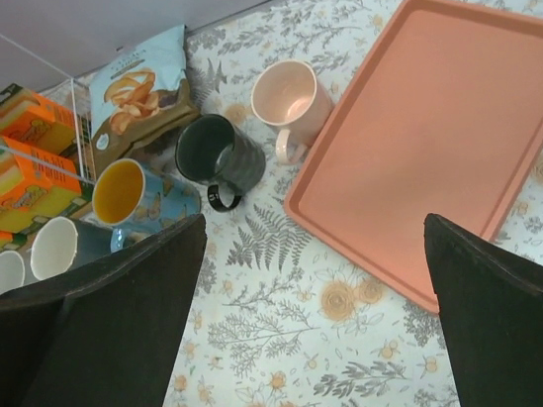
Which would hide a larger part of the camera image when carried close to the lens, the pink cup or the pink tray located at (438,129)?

the pink tray

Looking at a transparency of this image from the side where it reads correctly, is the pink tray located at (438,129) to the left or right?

right

